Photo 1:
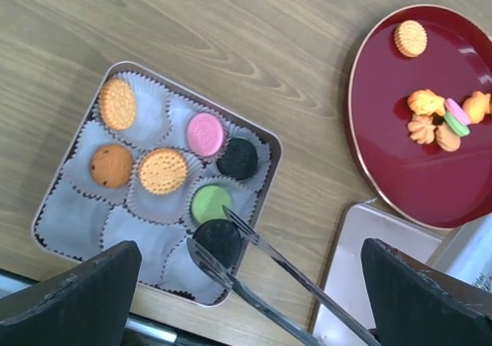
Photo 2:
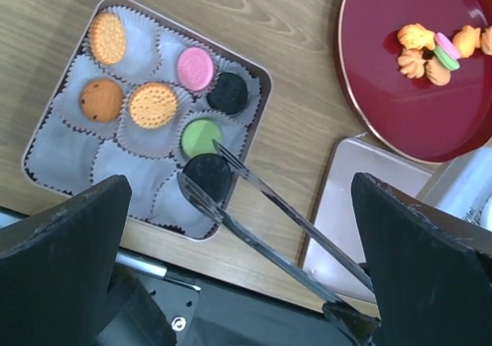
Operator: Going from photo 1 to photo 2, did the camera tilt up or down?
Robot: down
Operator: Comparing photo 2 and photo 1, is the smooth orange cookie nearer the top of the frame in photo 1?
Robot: no
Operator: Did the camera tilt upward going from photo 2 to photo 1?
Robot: yes
